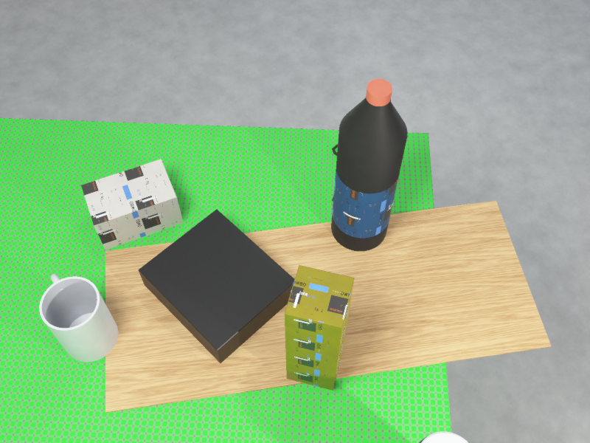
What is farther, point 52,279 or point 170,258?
point 170,258

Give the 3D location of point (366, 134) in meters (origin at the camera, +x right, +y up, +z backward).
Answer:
(0.089, 0.107, -0.829)

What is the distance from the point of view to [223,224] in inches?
39.61

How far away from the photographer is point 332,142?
45.53 inches

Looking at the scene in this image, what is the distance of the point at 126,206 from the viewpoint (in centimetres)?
99.9

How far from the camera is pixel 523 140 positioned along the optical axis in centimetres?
211.3

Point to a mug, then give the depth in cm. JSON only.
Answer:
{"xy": [73, 311], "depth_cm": 95.4}

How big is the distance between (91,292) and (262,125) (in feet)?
4.29

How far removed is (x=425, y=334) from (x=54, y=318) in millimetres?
517

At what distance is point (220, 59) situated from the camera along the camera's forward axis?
2307mm

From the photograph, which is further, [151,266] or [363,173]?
[151,266]

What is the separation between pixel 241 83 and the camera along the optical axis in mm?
2248

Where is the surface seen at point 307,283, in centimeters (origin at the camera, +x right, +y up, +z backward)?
(1.4, -7.0, -77.0)

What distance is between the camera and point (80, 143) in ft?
3.79

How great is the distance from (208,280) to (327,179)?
0.28 meters

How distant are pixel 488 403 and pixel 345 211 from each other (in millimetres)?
933

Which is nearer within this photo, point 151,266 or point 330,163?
point 151,266

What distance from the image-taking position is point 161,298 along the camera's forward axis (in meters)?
0.97
